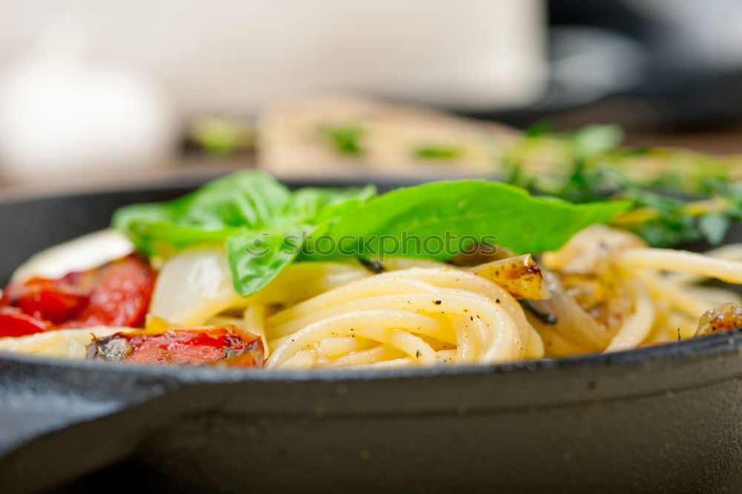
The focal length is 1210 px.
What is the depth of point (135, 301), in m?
0.233
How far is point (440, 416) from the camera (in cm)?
17.4
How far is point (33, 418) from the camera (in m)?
0.169
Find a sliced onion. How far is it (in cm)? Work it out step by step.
Position in the image: (75, 256)
Endpoints: (12, 274), (127, 240)
Span in pixels = √((127 − 12)² + (274 − 240)²) = 120 px
True span ≈ 2.8 cm
Distance from the camera = focal length × true span ÷ span in pixels = 1210 × 2.8 ÷ 120 = 28.2 cm
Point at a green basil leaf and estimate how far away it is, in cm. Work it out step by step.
Position in the image: (460, 221)
Endpoints: (309, 245), (629, 205)
Span in pixels = √((629 − 309)² + (245 − 205)²) = 322 px
True span ≈ 5.8 cm
Distance from the camera = focal length × true span ÷ span in pixels = 1210 × 5.8 ÷ 322 = 21.8 cm
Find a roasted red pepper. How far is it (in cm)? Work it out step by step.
Position in the image: (182, 347)
Endpoints: (87, 347), (261, 347)
Span in pixels = 261 − 87 = 174 px
True span ≈ 2.9 cm
Distance from the camera = focal length × true span ÷ span in pixels = 1210 × 2.9 ÷ 174 = 20.2 cm
